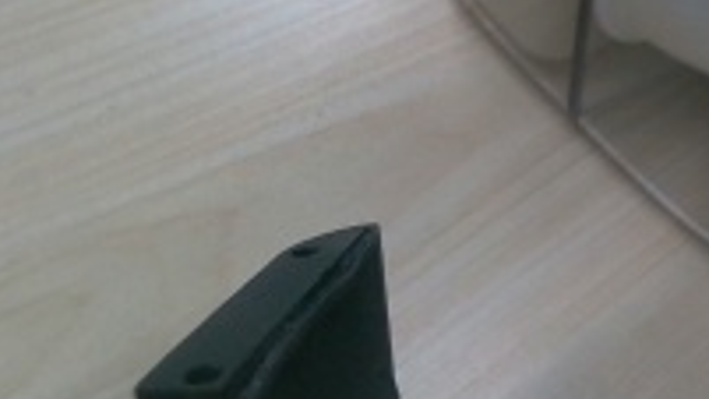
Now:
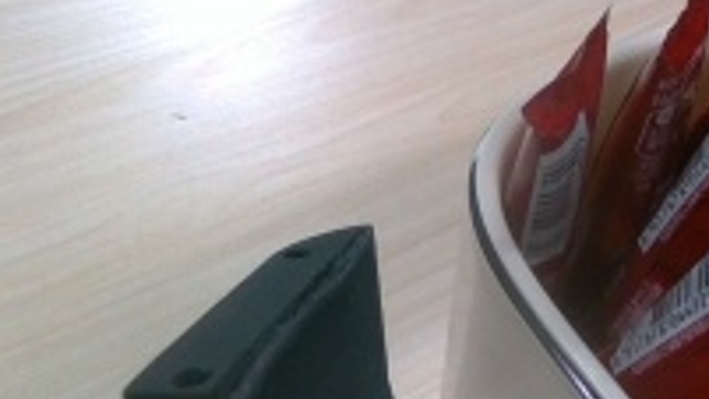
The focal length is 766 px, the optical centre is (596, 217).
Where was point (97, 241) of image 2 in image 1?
out of view
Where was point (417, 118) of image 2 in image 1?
out of view
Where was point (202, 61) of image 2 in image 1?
out of view
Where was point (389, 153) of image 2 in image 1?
out of view
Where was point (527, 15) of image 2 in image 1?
out of view
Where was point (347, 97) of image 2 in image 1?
out of view
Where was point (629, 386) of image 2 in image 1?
out of view
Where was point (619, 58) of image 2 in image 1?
out of view
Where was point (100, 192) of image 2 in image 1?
out of view
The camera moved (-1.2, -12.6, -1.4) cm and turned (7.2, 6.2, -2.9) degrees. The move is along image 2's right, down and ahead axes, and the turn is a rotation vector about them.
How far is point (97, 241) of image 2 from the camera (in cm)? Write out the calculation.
Match in image 1: out of view, so can't triangulate
Depth by eye ≈ 24.6 cm
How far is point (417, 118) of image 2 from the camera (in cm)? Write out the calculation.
Match in image 1: out of view, so can't triangulate
Depth by eye ≈ 31.8 cm
